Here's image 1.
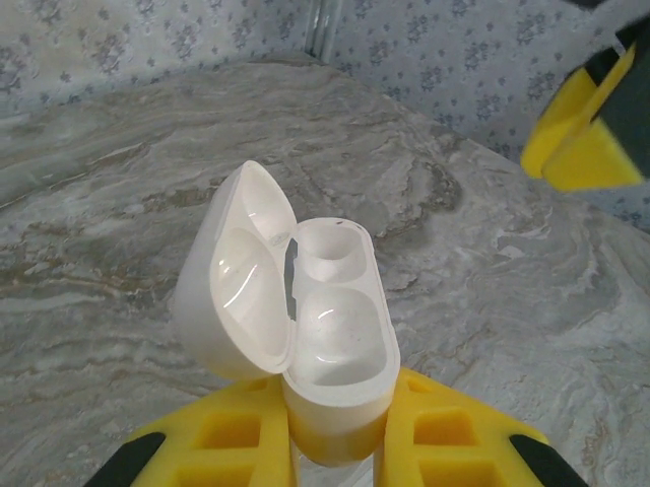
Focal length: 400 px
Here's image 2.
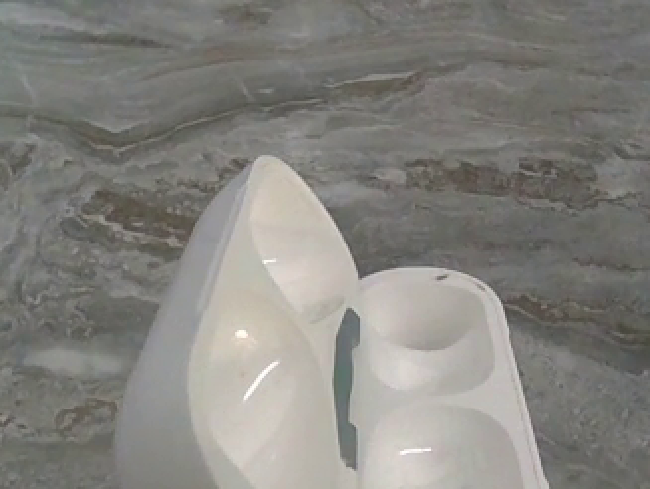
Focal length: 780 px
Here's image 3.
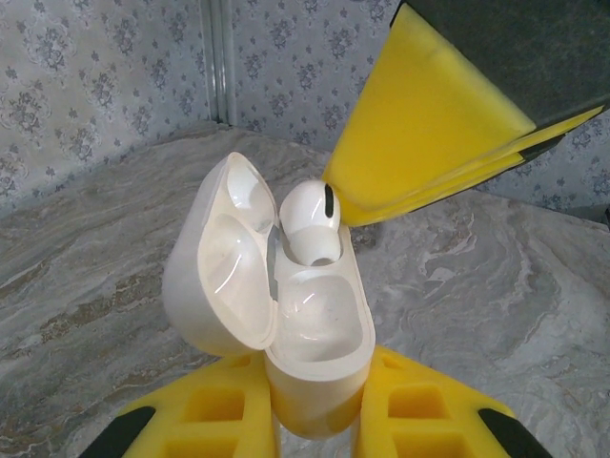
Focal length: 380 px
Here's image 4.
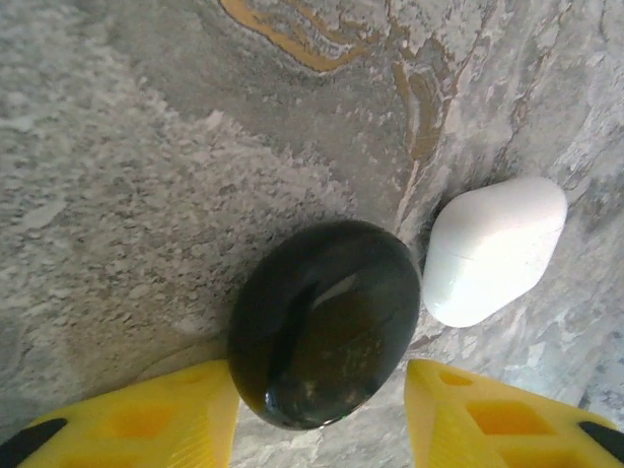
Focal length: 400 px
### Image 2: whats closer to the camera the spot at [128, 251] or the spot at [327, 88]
The spot at [128, 251]

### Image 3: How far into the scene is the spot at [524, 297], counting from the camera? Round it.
40cm

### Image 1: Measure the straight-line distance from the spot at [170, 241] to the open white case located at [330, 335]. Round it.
31cm

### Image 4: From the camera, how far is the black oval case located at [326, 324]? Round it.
7cm

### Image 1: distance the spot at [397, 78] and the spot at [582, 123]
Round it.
63cm

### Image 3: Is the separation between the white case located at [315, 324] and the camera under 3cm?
No

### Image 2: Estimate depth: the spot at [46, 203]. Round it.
35cm

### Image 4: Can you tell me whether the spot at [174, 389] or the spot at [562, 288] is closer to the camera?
The spot at [174, 389]

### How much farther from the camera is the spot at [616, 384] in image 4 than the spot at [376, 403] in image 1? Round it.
43cm

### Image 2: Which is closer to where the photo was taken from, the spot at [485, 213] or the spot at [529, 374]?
The spot at [529, 374]

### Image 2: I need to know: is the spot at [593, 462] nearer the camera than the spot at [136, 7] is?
Yes

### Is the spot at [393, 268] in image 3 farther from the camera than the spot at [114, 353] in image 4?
Yes

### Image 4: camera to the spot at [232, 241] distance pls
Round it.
8cm

